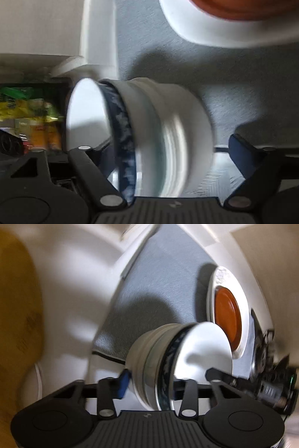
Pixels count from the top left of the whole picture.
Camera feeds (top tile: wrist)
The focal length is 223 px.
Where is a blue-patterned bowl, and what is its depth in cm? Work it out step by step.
Position in the image: (122, 123)
Edges: (112, 143), (134, 139)
Span in pixels = sqrt((134 - 112)**2 + (143 - 139)**2) = 22 px
Physical span ~ 1.2 cm
Depth = focal length * physical span / span in pixels = 223 * 1.2 / 22 = 12.2 cm
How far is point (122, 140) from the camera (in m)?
0.118
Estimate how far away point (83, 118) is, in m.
0.183
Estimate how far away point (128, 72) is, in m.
0.288
